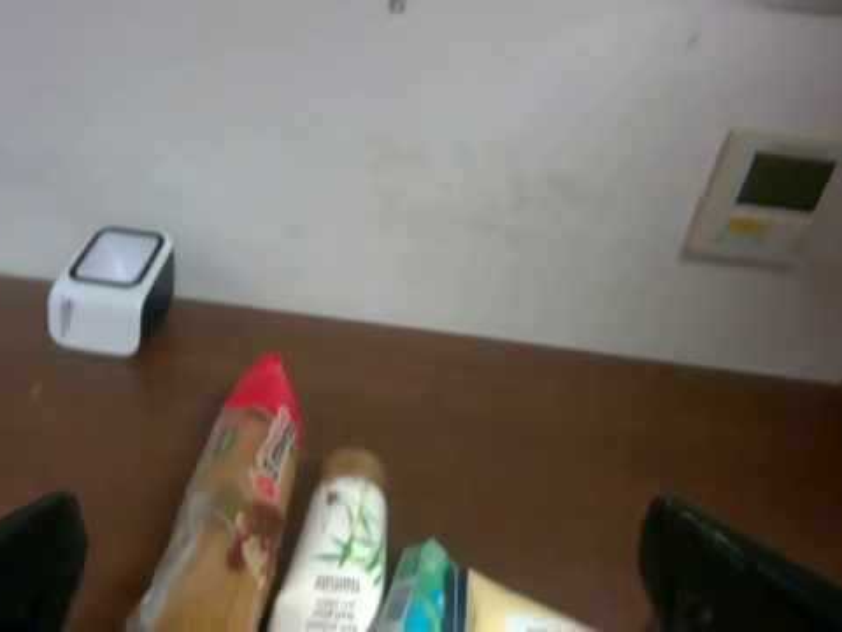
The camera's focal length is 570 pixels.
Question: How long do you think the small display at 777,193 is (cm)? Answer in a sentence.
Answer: At its longest, the small display at 777,193 measures roughly 8.2 cm.

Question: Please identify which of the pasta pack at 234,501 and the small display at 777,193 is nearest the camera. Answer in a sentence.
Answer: In this photo, of the pasta pack at 234,501 and the small display at 777,193, the one closer to the camera is the pasta pack.

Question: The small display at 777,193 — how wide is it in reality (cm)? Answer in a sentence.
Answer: The physical width of the small display at 777,193 comes out to 5.2 cm.

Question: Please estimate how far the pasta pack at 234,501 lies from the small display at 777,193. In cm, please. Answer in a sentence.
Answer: The Euclidean distance from the pasta pack at 234,501 to the small display at 777,193 measures 60.6 cm.

